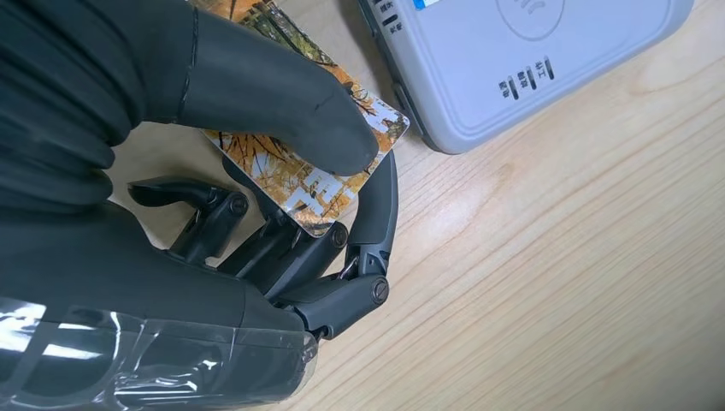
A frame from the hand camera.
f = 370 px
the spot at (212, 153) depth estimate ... 17.3 cm.
